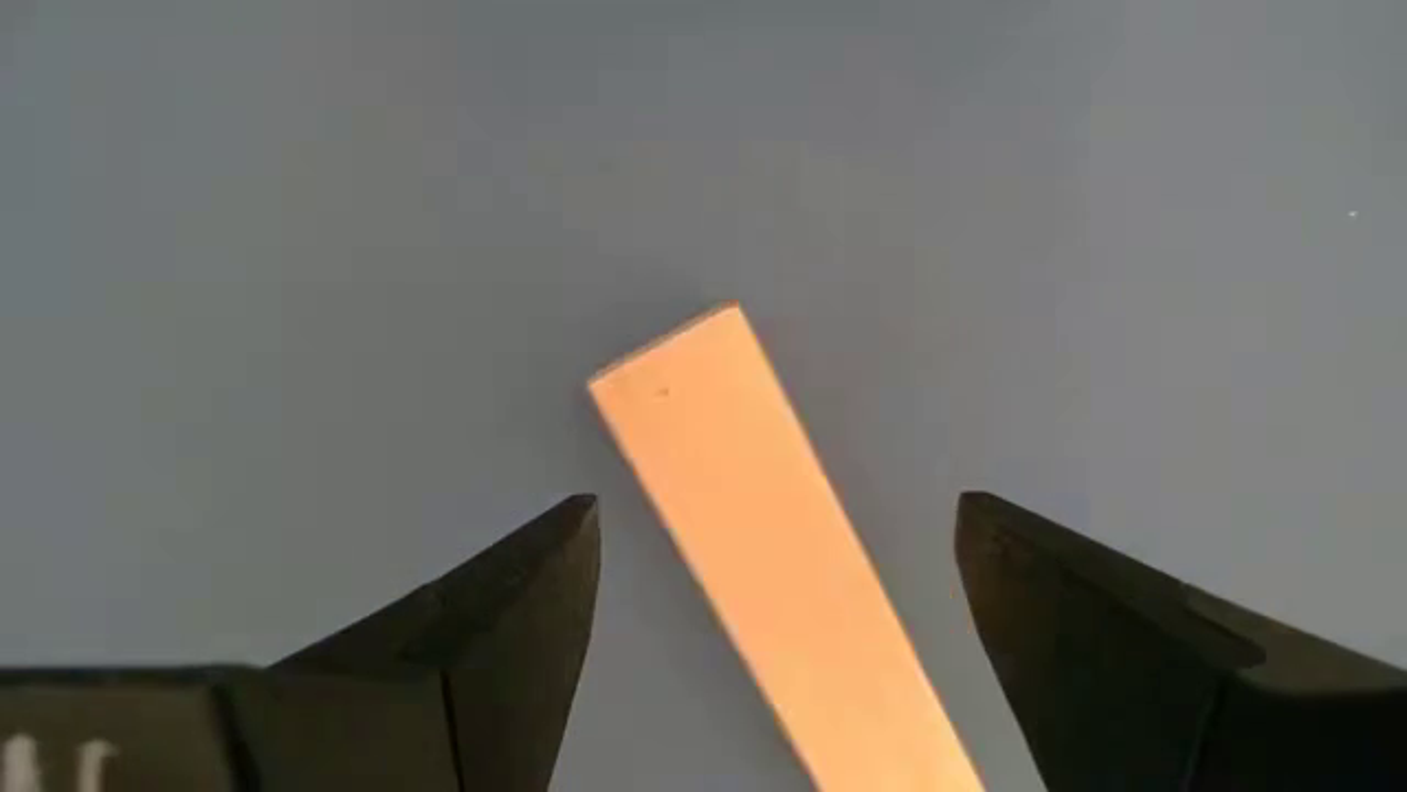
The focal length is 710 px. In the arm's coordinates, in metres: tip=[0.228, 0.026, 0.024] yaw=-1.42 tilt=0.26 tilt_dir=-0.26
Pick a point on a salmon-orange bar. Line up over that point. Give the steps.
Salmon-orange bar: pixel (691, 399)
Where the gripper would land: (747, 483)
Gap right in the image: about -0.011 m
Gap up in the image: about 0.017 m
Image right, in the arm's axes = (cos(yaw), sin(yaw)) = (cos(-1.42), sin(-1.42)) = (0.150, -0.989)
Image up, in the arm's axes = (-sin(yaw), cos(yaw)) = (0.989, 0.150)
Move = gap right * image right + gap up * image up = -0.011 * (0.150, -0.989) + 0.017 * (0.989, 0.150) = (0.015, 0.013) m
Target = tip + move = (0.228, 0.026) + (0.015, 0.013) = (0.243, 0.039) m
Distance to move = sqrt(0.015^2 + 0.013^2) = 0.01985 m
Lined up already (within 0.02 m)? 0.01985 < 0.02, so yes
